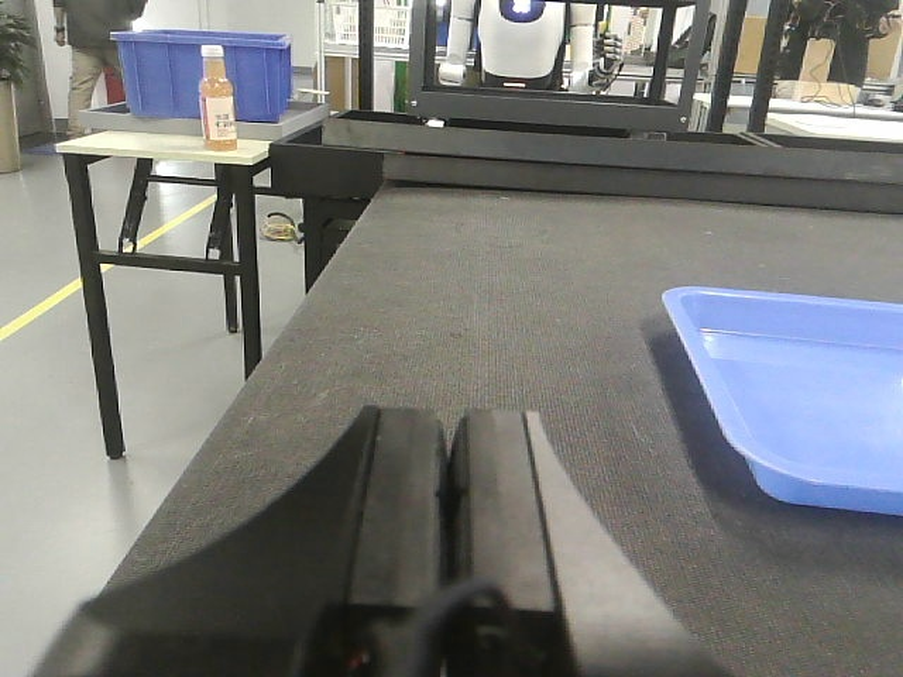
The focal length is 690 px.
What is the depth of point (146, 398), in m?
2.112
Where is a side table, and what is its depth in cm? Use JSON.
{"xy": [157, 148], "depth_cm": 120.4}
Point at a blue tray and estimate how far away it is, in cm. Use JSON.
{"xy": [811, 397], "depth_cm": 45.1}
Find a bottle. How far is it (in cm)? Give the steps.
Position in the image: (216, 99)
Edges: (213, 46), (221, 150)
Size in the image = √((221 − 213)² + (150 − 46)²) = 104 px
Physical size ≈ 16.9 cm
Distance = focal length × physical size / size in the image = 690 × 16.9 / 104 = 112.1 cm
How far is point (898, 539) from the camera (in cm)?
32.4
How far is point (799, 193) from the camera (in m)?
0.928
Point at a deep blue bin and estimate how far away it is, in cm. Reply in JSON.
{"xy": [199, 72], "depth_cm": 127.1}
